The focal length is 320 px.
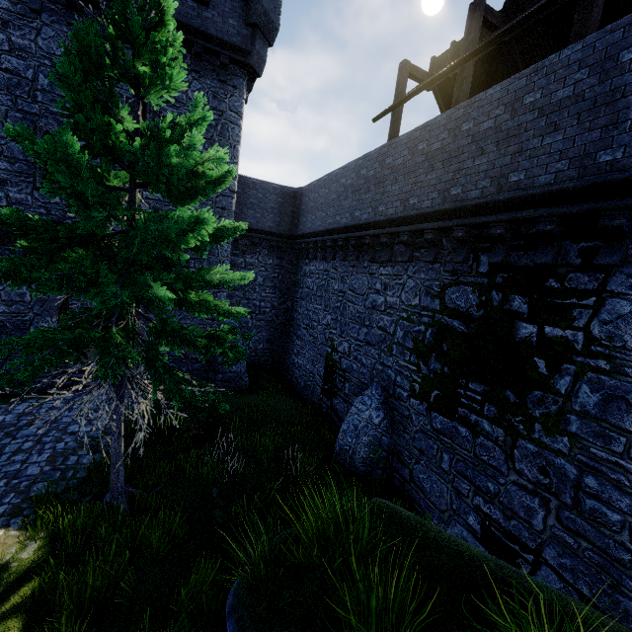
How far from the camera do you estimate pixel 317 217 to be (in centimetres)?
1491

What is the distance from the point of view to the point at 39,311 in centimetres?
1184

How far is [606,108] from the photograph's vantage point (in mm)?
5066

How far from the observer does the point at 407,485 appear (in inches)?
361

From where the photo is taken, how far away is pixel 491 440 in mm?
6965

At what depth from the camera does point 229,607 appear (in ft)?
12.7

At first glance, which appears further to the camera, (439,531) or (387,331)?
(387,331)

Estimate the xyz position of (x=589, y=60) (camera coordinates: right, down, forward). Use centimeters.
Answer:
(461, -431, 533)

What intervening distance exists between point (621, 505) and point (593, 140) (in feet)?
19.2

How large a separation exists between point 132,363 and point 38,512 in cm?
335

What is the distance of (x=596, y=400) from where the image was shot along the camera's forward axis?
5332 mm

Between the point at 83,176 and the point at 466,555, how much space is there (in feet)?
23.9

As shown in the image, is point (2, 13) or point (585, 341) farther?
point (2, 13)

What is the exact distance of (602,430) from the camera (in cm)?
523

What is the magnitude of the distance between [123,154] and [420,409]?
8.88 m

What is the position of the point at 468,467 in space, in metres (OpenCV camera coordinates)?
(3.59, 3.56, 7.43)

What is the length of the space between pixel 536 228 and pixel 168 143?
7.06 m

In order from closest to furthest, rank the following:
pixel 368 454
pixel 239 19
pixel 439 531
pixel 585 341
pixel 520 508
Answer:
pixel 439 531, pixel 585 341, pixel 520 508, pixel 368 454, pixel 239 19

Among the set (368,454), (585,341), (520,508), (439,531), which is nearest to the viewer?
(439,531)

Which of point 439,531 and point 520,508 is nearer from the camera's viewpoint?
point 439,531

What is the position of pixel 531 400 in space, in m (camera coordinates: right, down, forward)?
(4.28, 1.67, 6.27)

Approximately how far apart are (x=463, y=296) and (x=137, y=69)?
8022 millimetres

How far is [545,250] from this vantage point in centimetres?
609
